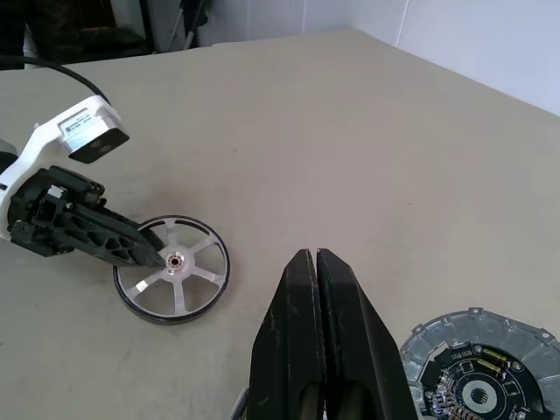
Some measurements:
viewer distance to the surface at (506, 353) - 171 mm
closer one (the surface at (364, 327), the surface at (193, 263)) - the surface at (364, 327)
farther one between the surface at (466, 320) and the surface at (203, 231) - the surface at (203, 231)
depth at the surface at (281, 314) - 72 mm
